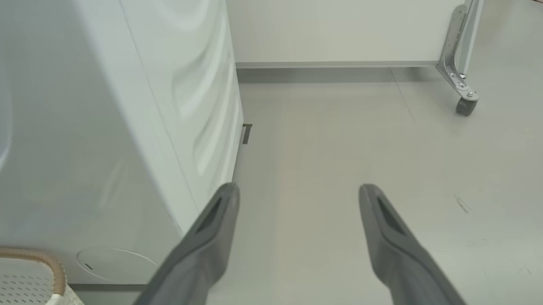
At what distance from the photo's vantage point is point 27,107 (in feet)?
0.855

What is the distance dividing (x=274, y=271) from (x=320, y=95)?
0.624 meters

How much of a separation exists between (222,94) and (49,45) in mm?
405

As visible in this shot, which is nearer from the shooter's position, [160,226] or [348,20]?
[160,226]

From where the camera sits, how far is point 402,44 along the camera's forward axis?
917mm

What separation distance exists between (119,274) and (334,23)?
801 millimetres

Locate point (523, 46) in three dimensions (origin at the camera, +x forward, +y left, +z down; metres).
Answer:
(1.258, -1.045, -0.443)

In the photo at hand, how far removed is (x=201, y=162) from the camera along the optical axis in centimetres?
46.1

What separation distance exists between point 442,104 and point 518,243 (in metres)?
0.500

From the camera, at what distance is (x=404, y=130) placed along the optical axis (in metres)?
0.805

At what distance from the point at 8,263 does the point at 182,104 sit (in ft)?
1.013

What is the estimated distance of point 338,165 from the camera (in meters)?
0.707

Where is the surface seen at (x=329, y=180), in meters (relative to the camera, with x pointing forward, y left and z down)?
(0.667, -0.125, 0.061)

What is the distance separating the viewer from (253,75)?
1.121m

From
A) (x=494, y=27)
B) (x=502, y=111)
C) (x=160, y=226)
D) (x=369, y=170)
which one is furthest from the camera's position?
(x=494, y=27)

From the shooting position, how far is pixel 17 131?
27.6cm

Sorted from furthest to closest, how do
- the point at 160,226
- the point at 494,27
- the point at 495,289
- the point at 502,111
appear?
the point at 494,27 > the point at 502,111 > the point at 495,289 > the point at 160,226

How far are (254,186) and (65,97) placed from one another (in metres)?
0.448

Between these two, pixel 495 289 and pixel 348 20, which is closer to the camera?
pixel 495 289

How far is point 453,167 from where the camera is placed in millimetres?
679

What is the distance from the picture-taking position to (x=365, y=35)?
90.4 cm

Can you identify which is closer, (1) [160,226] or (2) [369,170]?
(1) [160,226]

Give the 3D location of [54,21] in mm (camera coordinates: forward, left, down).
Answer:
(218, 144, -87)
